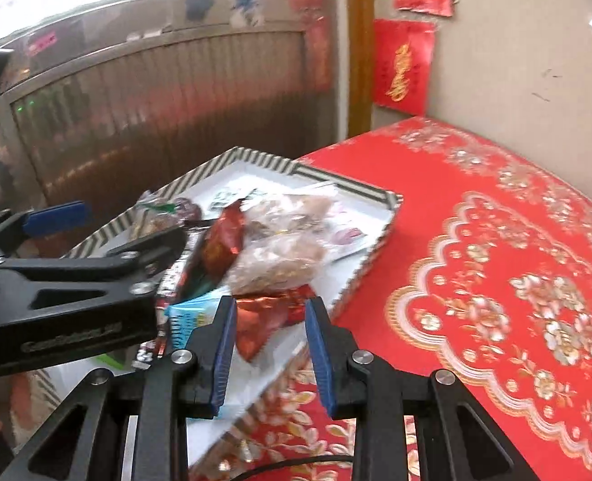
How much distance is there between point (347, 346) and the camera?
0.287ft

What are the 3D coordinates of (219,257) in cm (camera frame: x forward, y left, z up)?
(20.1, 5.7, -1.2)

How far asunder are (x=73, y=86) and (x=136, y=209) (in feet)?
0.817

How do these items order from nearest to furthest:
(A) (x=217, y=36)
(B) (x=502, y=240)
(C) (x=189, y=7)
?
(B) (x=502, y=240)
(C) (x=189, y=7)
(A) (x=217, y=36)

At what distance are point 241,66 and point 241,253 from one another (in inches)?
17.60

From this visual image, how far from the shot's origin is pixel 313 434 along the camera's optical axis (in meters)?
0.139

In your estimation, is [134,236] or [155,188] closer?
[134,236]

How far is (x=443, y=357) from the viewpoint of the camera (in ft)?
0.567

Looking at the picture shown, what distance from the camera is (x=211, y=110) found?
467 mm

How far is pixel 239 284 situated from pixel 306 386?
80 millimetres

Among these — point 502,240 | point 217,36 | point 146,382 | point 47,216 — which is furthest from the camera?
point 217,36

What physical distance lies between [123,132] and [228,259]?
1.136 ft

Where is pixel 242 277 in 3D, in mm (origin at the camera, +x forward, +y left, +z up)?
(174, 34, -24)

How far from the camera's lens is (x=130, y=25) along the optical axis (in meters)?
0.269

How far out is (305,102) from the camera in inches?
24.79

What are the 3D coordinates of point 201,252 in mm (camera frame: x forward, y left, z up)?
(217, 77, -10)

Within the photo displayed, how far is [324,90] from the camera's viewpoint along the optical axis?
25.71 inches

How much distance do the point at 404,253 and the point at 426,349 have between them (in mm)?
100

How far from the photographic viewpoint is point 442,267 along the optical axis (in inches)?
9.40

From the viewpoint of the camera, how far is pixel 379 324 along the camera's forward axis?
0.650 feet

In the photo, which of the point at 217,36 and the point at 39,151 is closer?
the point at 39,151

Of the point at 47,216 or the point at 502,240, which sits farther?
the point at 502,240

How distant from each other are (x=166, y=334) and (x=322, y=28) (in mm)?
701
